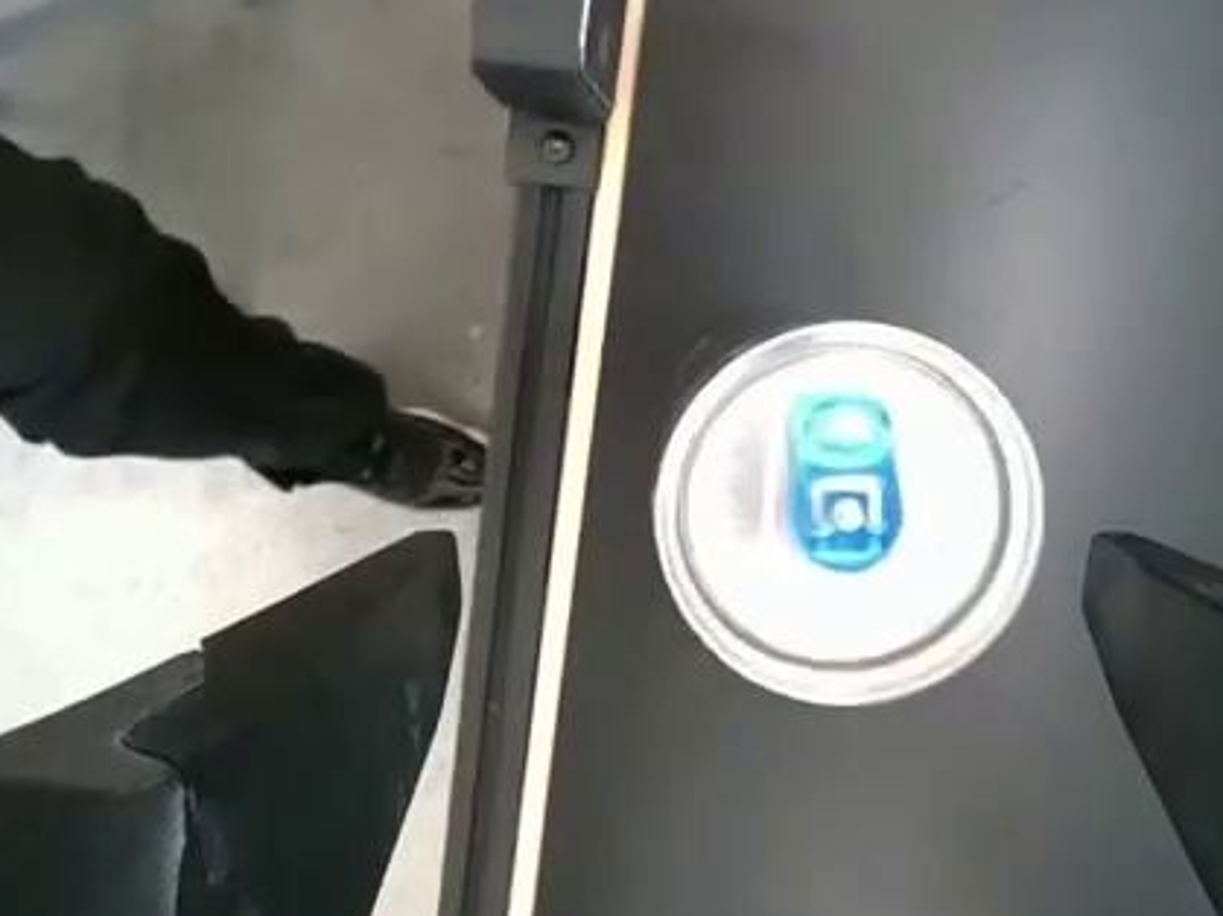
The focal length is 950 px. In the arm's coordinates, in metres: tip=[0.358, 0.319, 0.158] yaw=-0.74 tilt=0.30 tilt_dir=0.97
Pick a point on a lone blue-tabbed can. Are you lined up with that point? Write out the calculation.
Lone blue-tabbed can: at (847, 503)
Where the gripper would land: (759, 537)
Gap right in the image: about 0.012 m
Gap up in the image: about 0.005 m
Image right, in the arm's axes = (cos(yaw), sin(yaw)) = (cos(-0.74), sin(-0.74)) = (0.738, -0.674)
Image up, in the arm's axes = (-sin(yaw), cos(yaw)) = (0.674, 0.738)
Move = gap right * image right + gap up * image up = 0.012 * (0.738, -0.674) + 0.005 * (0.674, 0.738) = (0.012, -0.004) m
Target = tip + move = (0.358, 0.319) + (0.012, -0.004) = (0.370, 0.315) m
Distance to move = sqrt(0.012^2 + (-0.004)^2) = 0.013 m
Lined up (within 0.02 m)? 0.013 < 0.02, so yes
